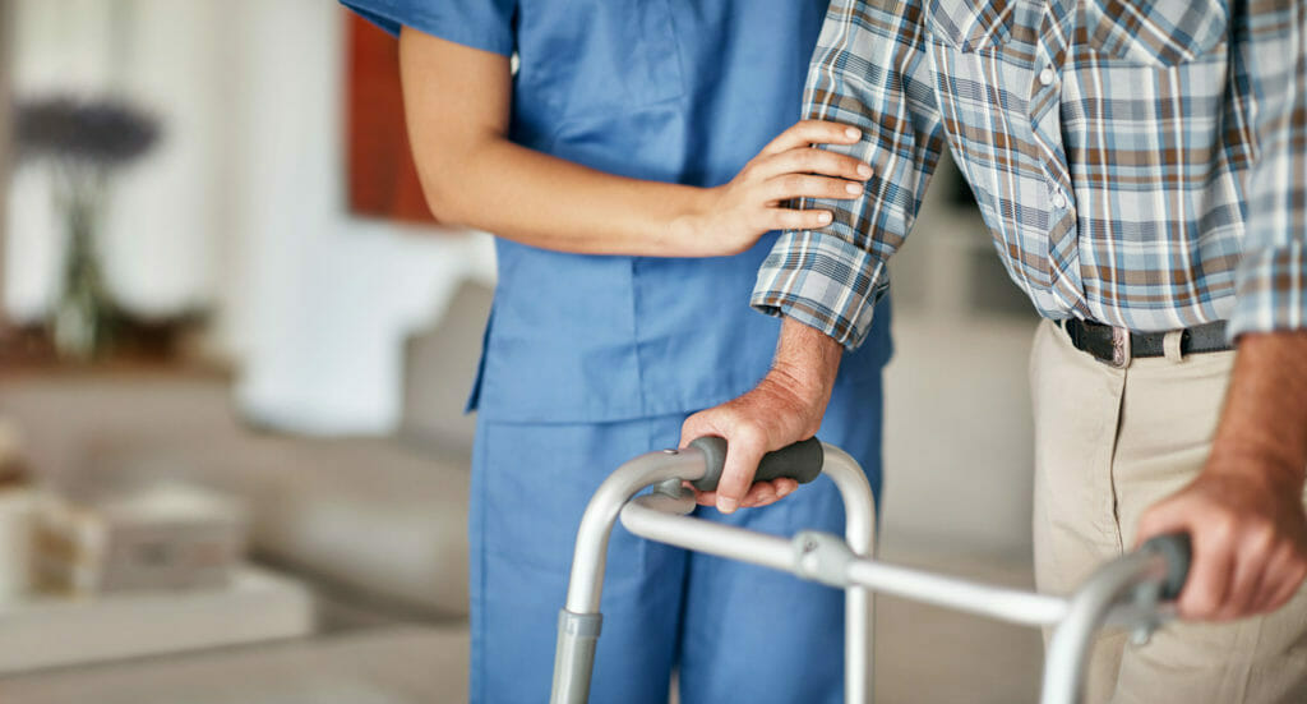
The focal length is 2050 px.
The width across the shirt cuff at (822, 284) works out to 0.12 m.
Of the walker and the shirt cuff at (822, 284), the shallower in depth is the walker.
From the viewpoint of this photo, the black foam walker grip at (770, 465) is 1.89 m away.
The actual distance between the shirt cuff at (822, 284) and the black foam walker grip at (770, 465) is close to 0.24 m.
